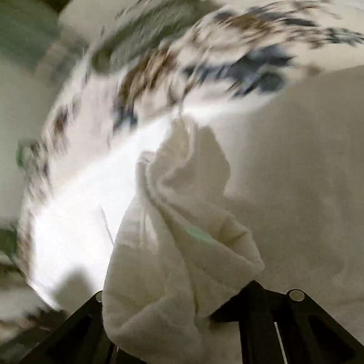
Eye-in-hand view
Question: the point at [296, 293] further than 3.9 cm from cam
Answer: yes

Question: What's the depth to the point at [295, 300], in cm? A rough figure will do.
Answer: Depth: 6 cm.

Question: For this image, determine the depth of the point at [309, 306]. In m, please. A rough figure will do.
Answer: It's roughly 0.05 m from the lens.

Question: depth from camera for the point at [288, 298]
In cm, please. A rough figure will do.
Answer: About 6 cm.

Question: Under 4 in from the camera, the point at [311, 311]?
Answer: yes

